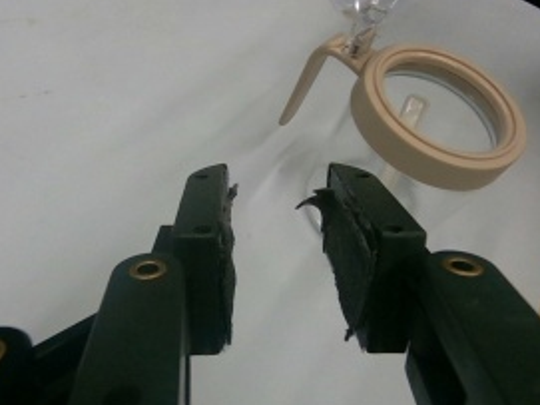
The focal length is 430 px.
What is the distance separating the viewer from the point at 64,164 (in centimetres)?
23.9

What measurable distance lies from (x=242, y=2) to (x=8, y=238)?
273mm

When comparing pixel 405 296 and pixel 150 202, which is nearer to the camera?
pixel 405 296

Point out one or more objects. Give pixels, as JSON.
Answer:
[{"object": "jar", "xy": [435, 118]}]

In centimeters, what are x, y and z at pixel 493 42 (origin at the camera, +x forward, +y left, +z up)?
(44.1, -22.1, 15.8)

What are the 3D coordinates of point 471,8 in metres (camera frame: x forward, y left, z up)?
(0.473, -0.214, 0.206)

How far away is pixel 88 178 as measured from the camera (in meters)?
0.238

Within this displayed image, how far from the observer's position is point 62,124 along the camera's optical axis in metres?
0.254

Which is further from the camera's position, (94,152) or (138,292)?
(94,152)

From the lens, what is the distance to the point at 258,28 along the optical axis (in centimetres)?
35.8

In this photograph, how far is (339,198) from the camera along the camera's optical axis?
0.102 m

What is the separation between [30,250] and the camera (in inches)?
8.14

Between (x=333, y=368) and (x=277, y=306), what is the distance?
0.134 ft

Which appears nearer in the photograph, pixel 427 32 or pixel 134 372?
pixel 134 372

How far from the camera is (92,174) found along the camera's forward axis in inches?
9.43

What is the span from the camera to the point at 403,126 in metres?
0.187

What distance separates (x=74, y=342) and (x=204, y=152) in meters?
0.211

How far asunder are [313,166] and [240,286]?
0.333ft
